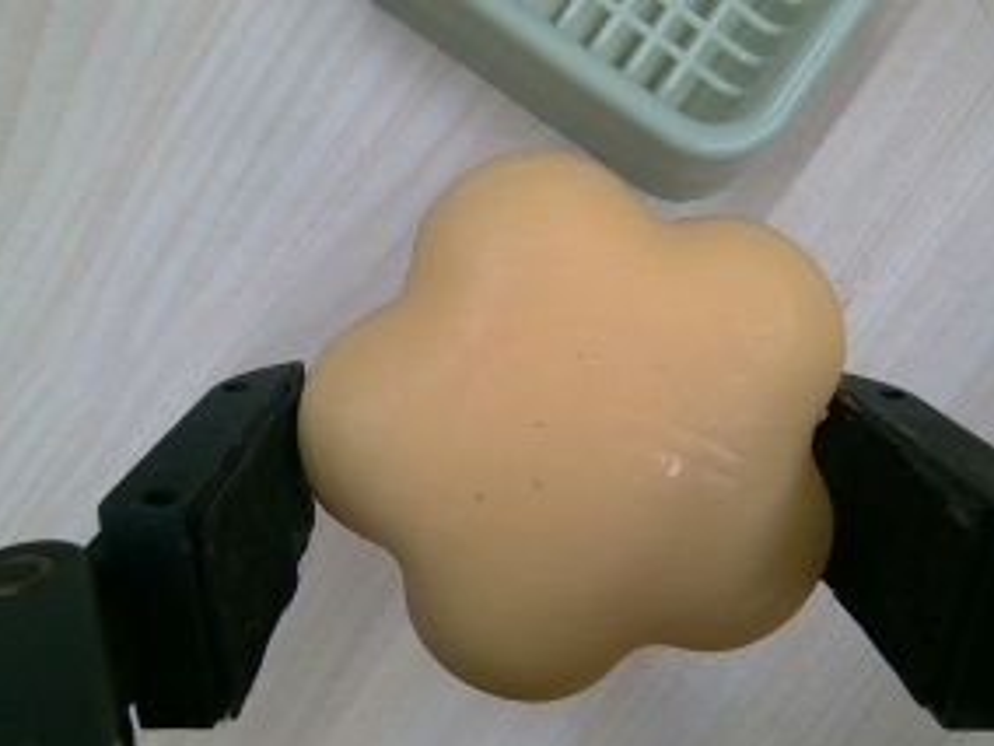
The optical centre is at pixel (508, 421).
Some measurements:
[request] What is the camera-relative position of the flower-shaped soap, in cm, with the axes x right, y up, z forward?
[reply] (0.5, 0.1, 7.4)
